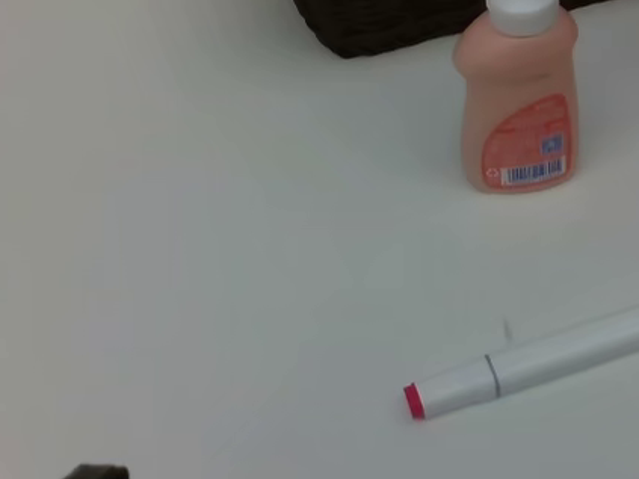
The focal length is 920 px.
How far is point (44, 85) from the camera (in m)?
0.523
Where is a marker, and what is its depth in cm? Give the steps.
Position in the image: (582, 346)
Endpoints: (578, 327), (591, 367)
Span in the image = sqrt((591 - 578)^2 + (367 - 327)^2) = 42 px
Actual span ≈ 1.7 cm
Distance = focal length * actual span / span in the image = 920 * 1.7 / 42 = 37.2 cm
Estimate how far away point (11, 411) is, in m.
0.405
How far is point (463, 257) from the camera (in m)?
0.428
